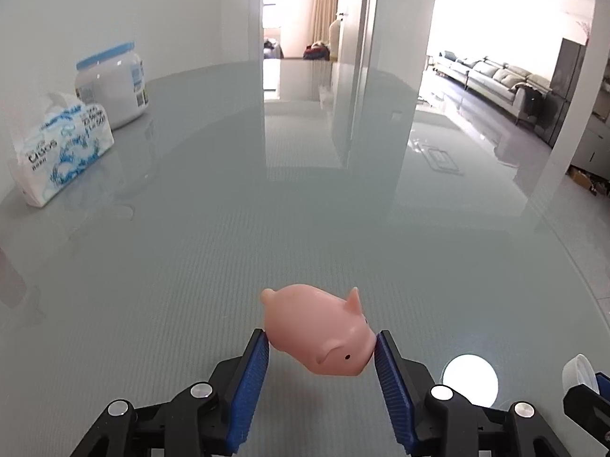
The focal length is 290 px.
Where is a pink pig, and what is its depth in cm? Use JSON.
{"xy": [317, 331], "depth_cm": 10.7}
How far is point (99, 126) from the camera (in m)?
0.29
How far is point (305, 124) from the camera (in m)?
0.38
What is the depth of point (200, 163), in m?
0.29
